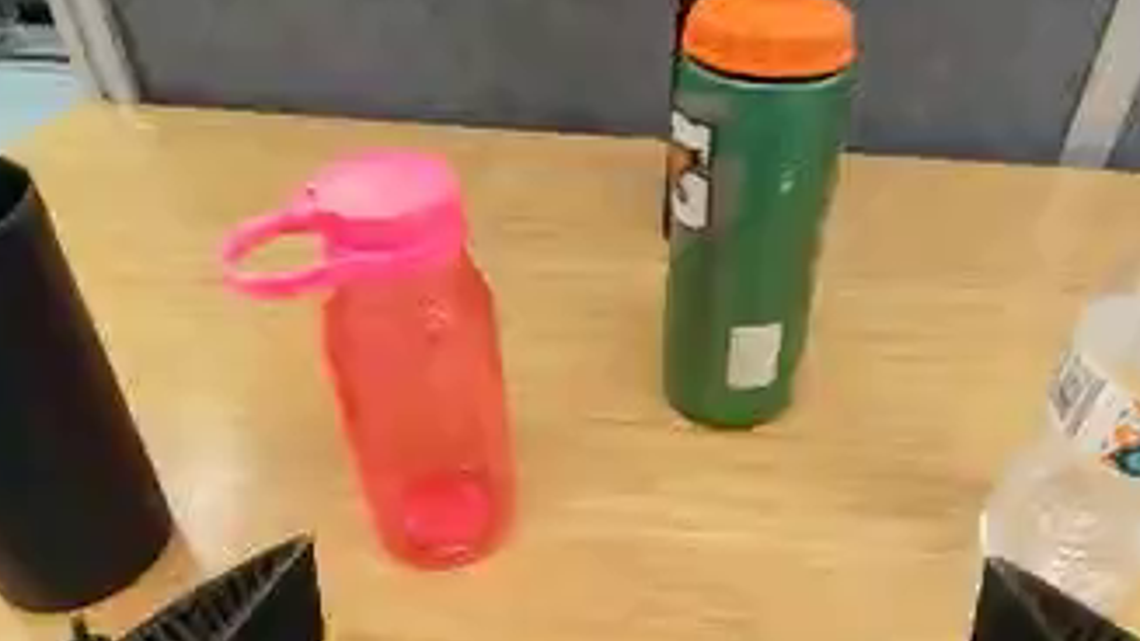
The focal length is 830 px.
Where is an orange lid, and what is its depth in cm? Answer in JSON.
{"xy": [772, 26], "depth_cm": 31.4}
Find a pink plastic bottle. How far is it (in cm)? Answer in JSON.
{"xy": [409, 315], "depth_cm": 28.5}
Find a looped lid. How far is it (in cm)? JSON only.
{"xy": [385, 210], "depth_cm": 26.5}
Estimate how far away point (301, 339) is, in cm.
48.8
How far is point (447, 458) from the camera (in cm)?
33.0
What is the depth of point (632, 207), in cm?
61.9
